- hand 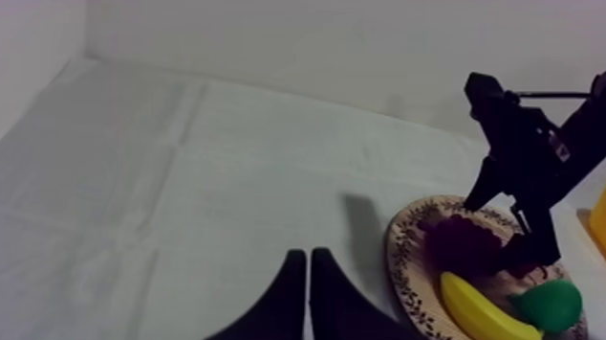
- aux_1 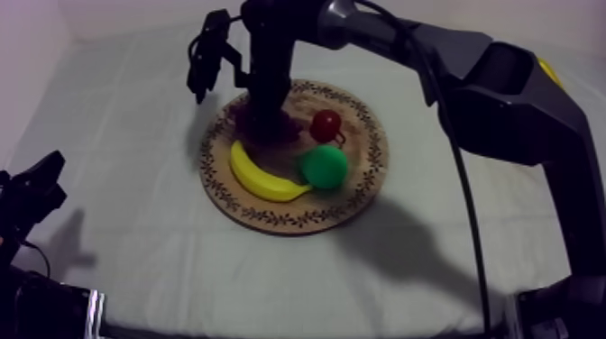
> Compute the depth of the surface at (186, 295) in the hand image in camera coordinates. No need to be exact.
297 mm
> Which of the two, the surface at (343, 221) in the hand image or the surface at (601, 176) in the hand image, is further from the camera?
The surface at (601, 176) in the hand image
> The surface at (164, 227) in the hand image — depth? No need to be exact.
352 mm
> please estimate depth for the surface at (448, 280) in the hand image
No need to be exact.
364 mm
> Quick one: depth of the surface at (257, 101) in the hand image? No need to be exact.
619 mm
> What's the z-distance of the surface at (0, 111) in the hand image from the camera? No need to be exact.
372 mm
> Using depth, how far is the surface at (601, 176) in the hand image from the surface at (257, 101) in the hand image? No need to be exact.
955 mm
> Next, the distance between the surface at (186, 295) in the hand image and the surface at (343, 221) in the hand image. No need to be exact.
207 mm
